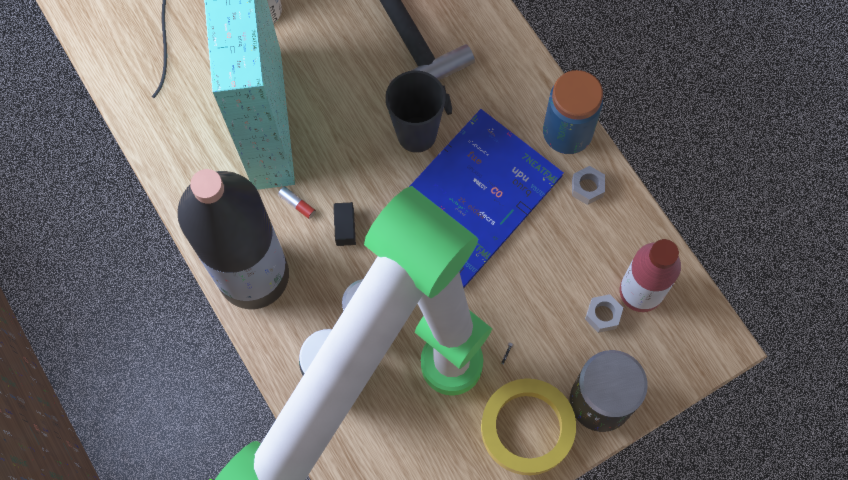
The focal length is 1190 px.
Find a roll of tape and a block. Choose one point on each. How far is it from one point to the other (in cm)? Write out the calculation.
Roll of tape: pixel (540, 393), depth ~ 137.1 cm
Block: pixel (344, 224), depth ~ 143.5 cm
Difference across the image ~ 30.3 cm
Depth difference = 143.5 - 137.1 = 6.4 cm
Total distance = sqrt(difference across the image**2 + depth difference**2) = sqrt(30.3**2 + 6.4**2) = 31.0 cm
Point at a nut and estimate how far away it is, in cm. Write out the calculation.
Position in the image: (592, 176)
Opposite edges: (588, 166), (588, 204)
Span in pixels = 204 - 166 = 38 px
Physical span ~ 4.8 cm
Distance = focal length * physical span / span in pixels = 1190 * 4.8 / 38 = 150.3 cm
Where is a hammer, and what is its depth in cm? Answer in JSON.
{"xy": [421, 47], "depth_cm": 151.0}
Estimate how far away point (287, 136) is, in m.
1.456
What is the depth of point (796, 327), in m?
2.060
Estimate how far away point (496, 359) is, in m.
1.408
